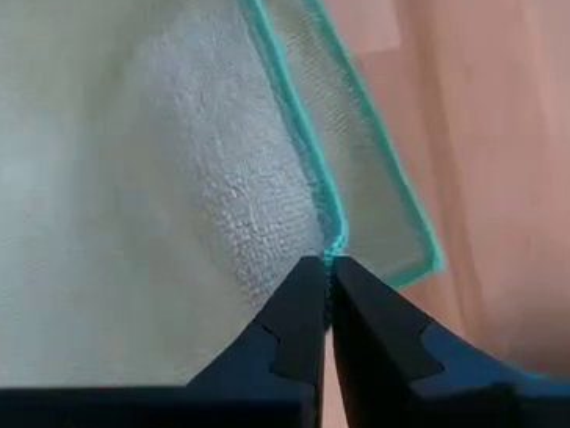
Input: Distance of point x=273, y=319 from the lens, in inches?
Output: 3
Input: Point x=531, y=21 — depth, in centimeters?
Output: 18
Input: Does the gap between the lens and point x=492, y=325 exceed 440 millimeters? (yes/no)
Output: no
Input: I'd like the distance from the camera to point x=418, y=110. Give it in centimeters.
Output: 18
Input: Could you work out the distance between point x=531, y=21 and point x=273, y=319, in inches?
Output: 6
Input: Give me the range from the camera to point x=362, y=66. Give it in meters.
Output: 0.18
